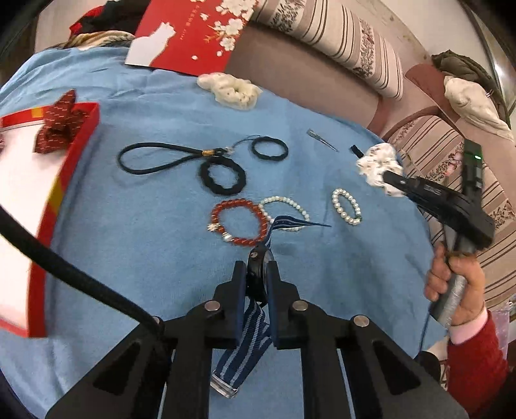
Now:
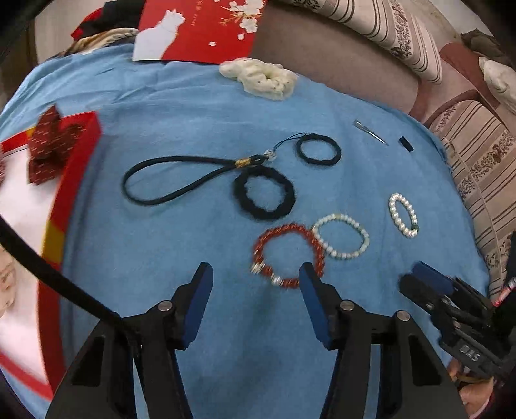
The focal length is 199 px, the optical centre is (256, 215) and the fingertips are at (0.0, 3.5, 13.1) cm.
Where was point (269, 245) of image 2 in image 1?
[223, 212]
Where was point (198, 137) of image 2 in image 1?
[175, 132]
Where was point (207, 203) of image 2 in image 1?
[178, 179]
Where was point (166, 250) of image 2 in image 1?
[143, 210]
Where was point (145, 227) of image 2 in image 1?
[128, 193]
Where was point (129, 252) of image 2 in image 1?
[114, 211]
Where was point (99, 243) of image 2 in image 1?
[90, 204]
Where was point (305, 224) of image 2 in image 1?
[252, 201]
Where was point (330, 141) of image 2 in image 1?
[280, 143]
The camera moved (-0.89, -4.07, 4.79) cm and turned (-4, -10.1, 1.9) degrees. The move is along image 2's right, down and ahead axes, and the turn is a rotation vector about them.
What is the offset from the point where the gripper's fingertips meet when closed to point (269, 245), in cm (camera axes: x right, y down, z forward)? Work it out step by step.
Same point in image 1: (223, 212)
Lens distortion: small
With the camera's turn undone = (223, 212) rotated by (4, 10.1, -1.9) degrees = (258, 199)
Disparity in y = 199 − 245 = -46 px
Pixels from centre = 199 − 215 = -16 px
Depth = (focal length × move down − pixels from centre × move ahead) ÷ disparity = (199 × (-4.07) − (-16) × 4.79) ÷ (-46) = (-809.93 − (-76.64)) ÷ (-46) = -733.29 ÷ (-46) = 15.9 cm
Right of the camera = (x − centre x) × depth ÷ focal length = (269 − 256) × 15.9 ÷ 199 = 1.0 cm
Down from the camera = (y − centre y) × depth ÷ focal length = (245 − 215) × 15.9 ÷ 199 = 2.4 cm
Offset = (right, down, depth) − fingertips = (1.0, 2.4, 15.9) − (0.0, 3.5, 13.1) = (1.0, -1.1, 2.8) cm
Between the fingers? no
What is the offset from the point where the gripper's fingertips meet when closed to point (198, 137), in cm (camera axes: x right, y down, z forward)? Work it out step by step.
Same point in image 1: (175, 132)
Lens distortion: too large to triangulate
Depth ≈ 18.4 cm
Right of the camera ≈ -5.9 cm
Down from the camera ≈ -7.9 cm
Offset = (right, down, depth) − fingertips = (-5.9, -7.9, 18.4) − (0.0, 3.5, 13.1) = (-5.9, -11.4, 5.3) cm
Between the fingers? no
